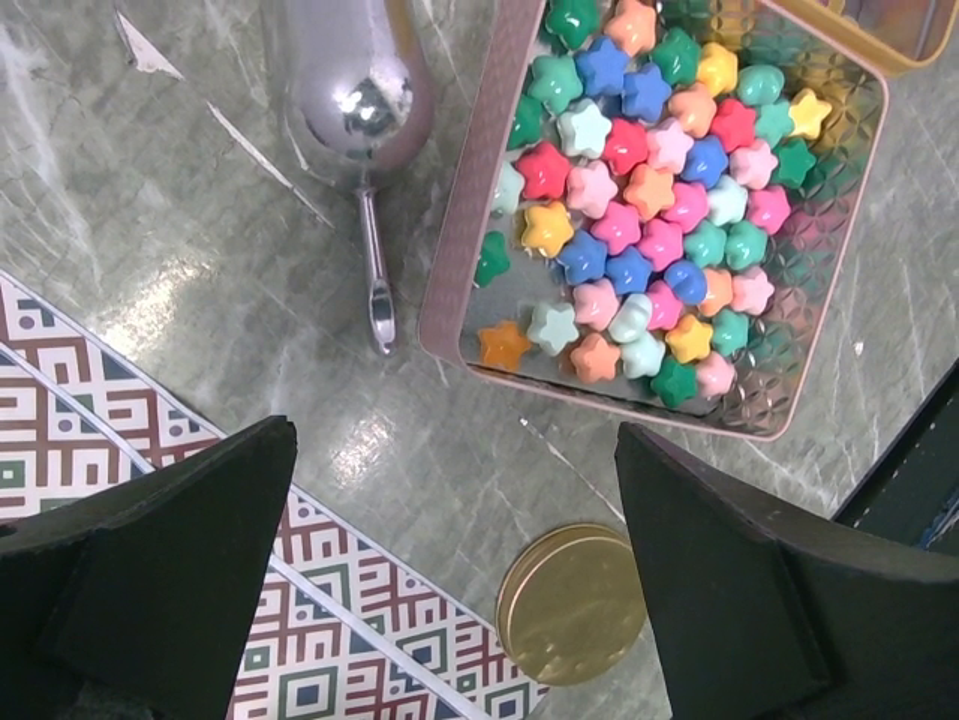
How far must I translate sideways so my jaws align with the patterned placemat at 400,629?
3.0 cm left.
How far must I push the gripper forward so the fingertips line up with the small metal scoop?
About 11.8 cm.
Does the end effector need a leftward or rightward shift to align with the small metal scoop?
Left.
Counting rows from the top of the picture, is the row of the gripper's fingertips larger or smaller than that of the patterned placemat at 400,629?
Smaller.
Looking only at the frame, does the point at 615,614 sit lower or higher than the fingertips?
Lower.
